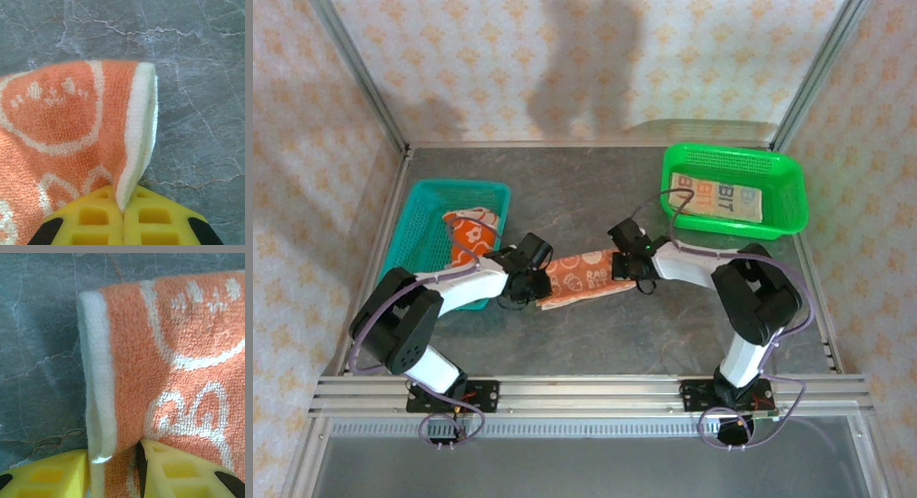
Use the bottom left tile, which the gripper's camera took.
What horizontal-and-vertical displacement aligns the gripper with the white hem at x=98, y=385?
0.5 centimeters to the left, 3.8 centimeters up
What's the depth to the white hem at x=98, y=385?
roughly 7.0 centimeters
